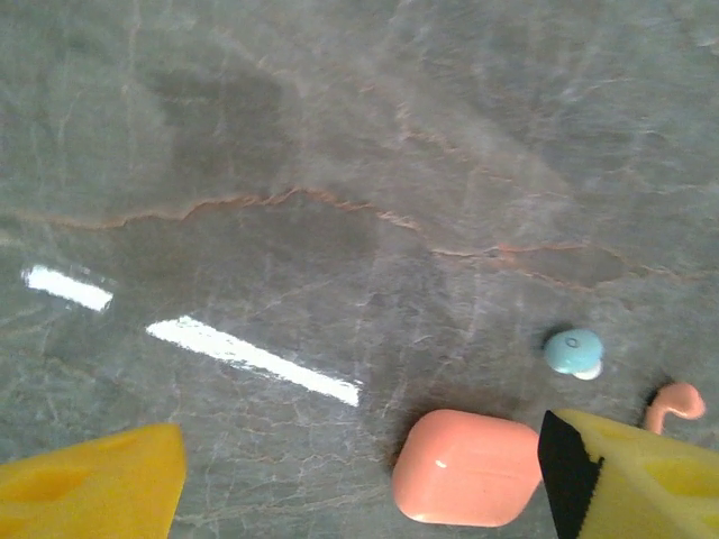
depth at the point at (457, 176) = 0.14 metres
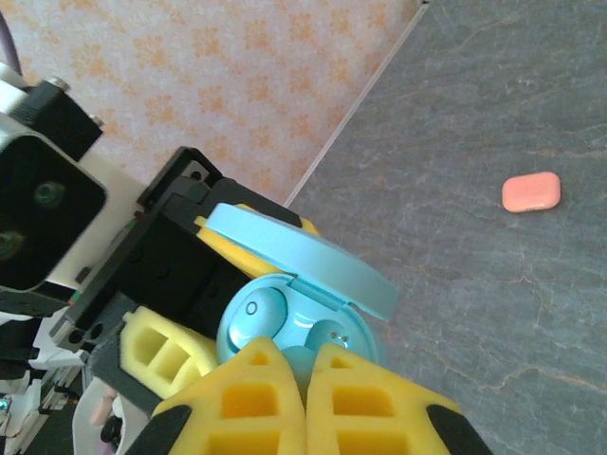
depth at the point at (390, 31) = 0.81 metres
